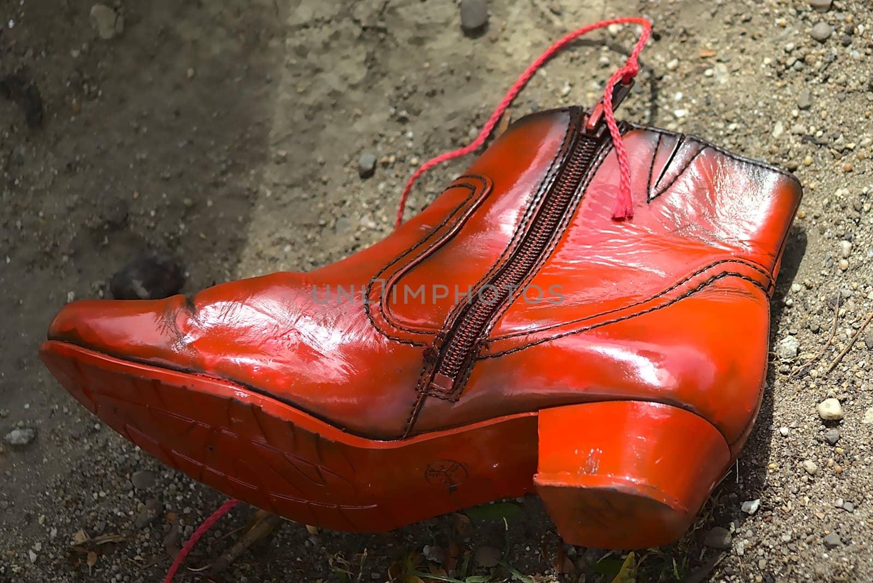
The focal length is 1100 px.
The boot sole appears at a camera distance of 15.8 inches.
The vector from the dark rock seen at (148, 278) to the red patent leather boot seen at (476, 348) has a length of 7.8 inches.
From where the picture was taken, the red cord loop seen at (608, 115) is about 16.7 inches away.
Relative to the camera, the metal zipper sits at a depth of 16.1 inches.
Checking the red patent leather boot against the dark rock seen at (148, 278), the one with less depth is the red patent leather boot.
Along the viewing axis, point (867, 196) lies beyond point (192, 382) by 2.9 inches.
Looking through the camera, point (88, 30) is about 21.1 inches away.
